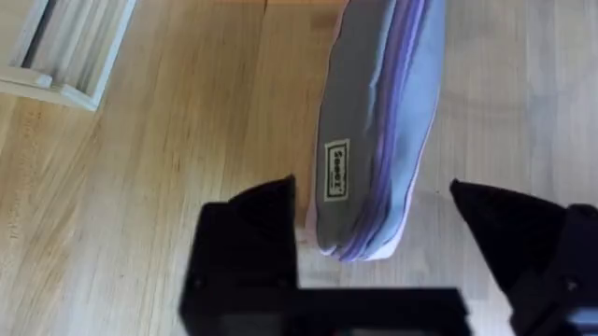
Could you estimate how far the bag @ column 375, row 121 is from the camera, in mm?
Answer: about 190mm
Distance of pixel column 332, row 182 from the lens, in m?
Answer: about 0.221m
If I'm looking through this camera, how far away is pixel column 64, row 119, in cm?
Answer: about 31.7cm
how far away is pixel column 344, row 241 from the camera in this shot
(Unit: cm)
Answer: about 21.2cm
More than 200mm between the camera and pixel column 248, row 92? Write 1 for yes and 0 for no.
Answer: 1
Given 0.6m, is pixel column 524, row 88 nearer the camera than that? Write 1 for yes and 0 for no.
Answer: 1
